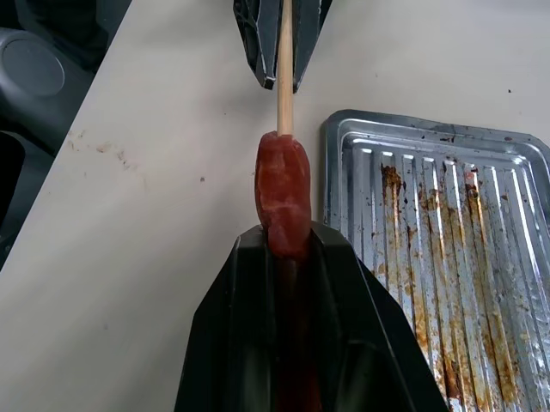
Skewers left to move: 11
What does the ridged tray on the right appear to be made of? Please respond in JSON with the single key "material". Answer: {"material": "metal"}
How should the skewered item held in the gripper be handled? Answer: It should be held gently but securely so that it is neither crushed nor dropped from its stick.
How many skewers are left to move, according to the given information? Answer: 11 skewers
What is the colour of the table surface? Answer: Off-white
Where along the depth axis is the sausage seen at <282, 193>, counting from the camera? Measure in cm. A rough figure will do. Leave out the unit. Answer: 8
